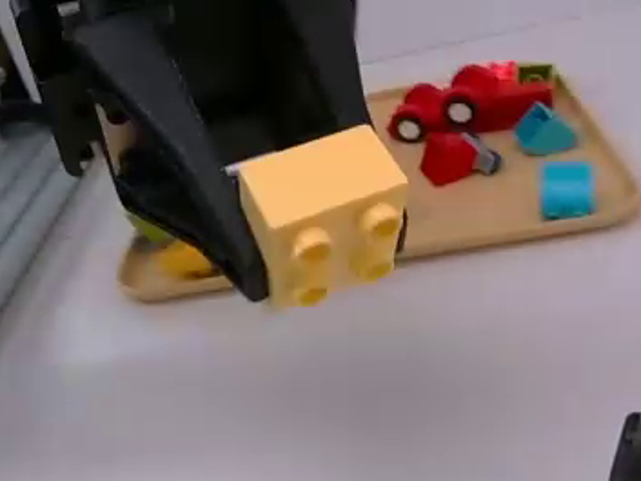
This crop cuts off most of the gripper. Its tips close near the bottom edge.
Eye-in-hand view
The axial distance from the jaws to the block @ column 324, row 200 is 6.5cm.
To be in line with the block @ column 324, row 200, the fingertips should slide 1.2cm right.
